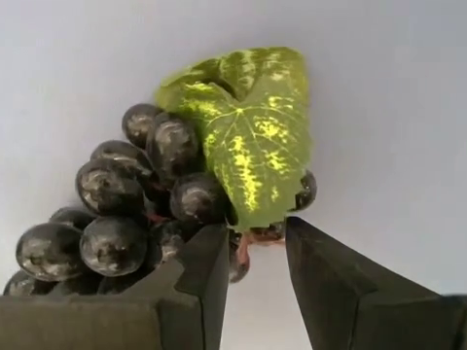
the leaf near (x=242, y=127) left/right from fingers (millimeters) = left: 5
Up or down in image to aim the jaws at the leaf near (x=242, y=127) = up
